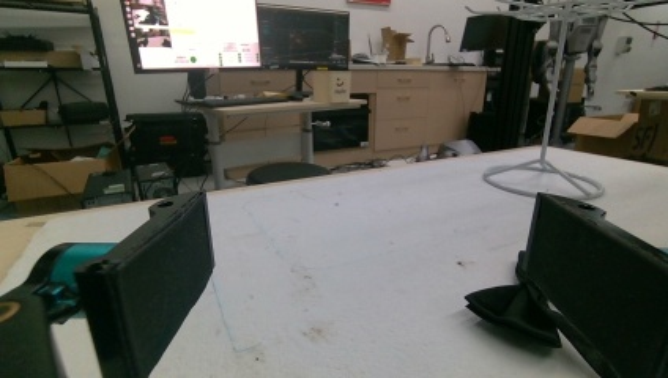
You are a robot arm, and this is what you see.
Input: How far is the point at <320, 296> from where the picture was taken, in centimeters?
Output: 21.7 centimeters
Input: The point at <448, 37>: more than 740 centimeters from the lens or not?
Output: no
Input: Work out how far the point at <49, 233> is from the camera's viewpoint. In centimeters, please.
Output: 30.1 centimeters
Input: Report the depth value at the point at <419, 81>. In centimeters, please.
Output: 293.2 centimeters
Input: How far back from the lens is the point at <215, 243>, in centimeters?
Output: 28.5 centimeters
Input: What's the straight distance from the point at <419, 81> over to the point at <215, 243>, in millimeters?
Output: 2940 millimeters
